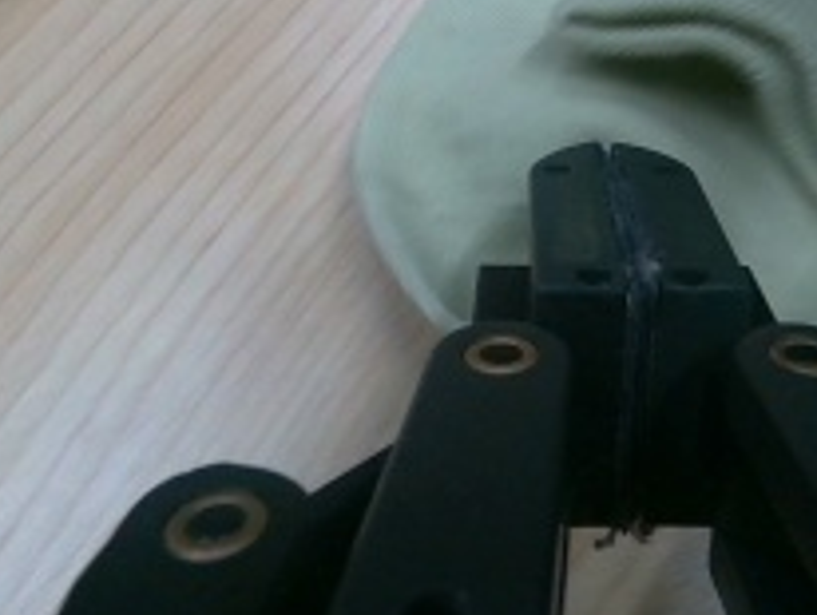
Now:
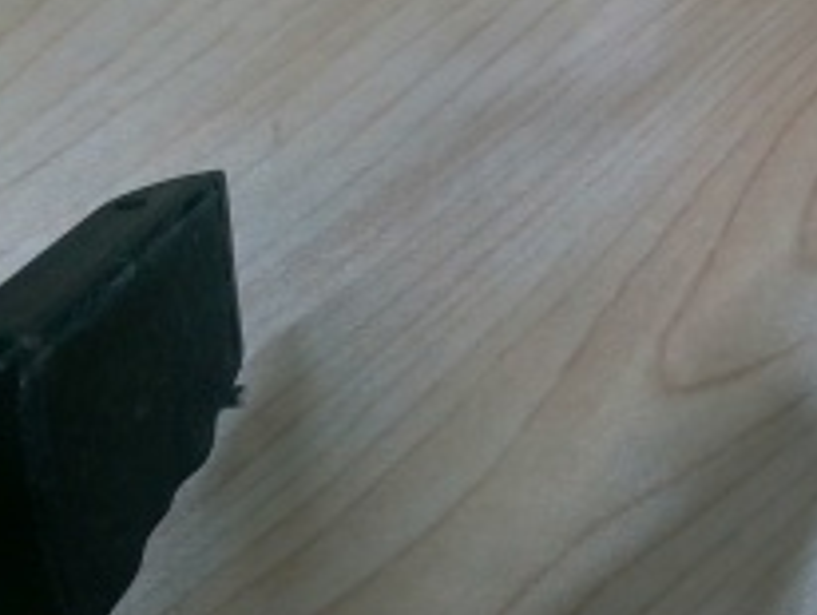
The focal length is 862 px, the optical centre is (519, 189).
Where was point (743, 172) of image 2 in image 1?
hidden
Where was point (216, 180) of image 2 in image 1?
on the gripper
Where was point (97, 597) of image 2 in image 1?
on the gripper
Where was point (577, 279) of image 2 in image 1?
out of view
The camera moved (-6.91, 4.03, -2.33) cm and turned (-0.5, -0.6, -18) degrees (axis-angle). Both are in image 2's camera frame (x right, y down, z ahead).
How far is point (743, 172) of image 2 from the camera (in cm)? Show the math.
In image 1: hidden, so can't triangulate
Depth by eye ≈ 12.4 cm
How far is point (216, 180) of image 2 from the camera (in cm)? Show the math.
In image 1: it moves with the camera, so can't triangulate
Depth by eye ≈ 8.6 cm
